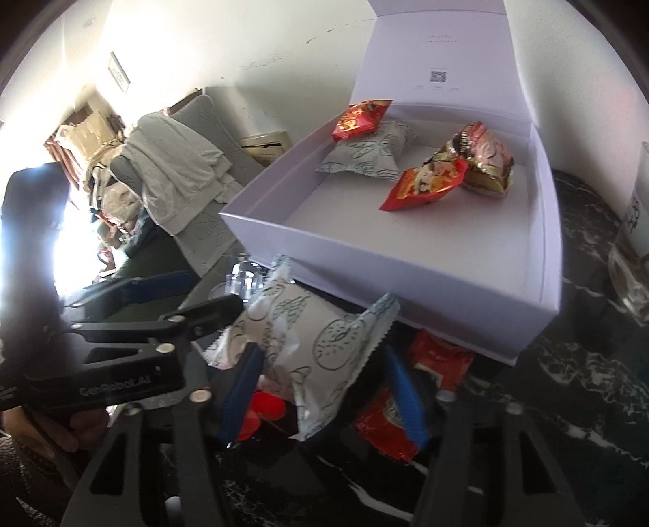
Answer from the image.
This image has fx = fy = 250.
* **depth at the spot at pixel (x=502, y=269) (millimetres):** 138
* **depth of the spot at pixel (x=303, y=233) (millimetres):** 131
* **the spot at pixel (x=204, y=382) distance from lens (millimetres):** 166
* **depth to the spot at pixel (x=251, y=185) (millimetres):** 198
* **the spot at pixel (x=148, y=330)-to-spot at pixel (x=149, y=176) depth gap (millimetres):** 487
